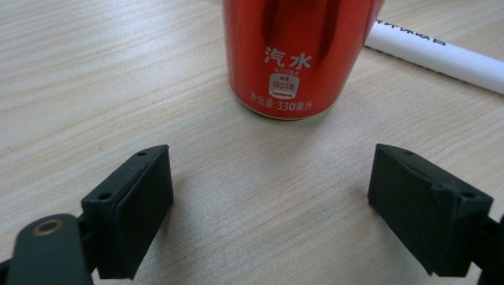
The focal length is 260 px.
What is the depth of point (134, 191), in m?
0.066
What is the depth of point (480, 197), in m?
0.057
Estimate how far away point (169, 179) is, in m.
0.090
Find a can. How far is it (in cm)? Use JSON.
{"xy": [297, 56], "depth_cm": 8.6}
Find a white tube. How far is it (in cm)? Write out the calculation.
Pixel: (439, 56)
Edges: (434, 68), (443, 42)
Size in the image = sqrt((443 - 434)^2 + (68 - 42)^2) = 28 px
Physical size: about 1.4 cm
Distance = focal length * physical size / size in the image = 260 * 1.4 / 28 = 13.0 cm
